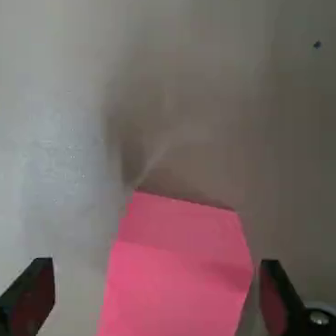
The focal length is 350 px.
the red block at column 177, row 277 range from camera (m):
0.14
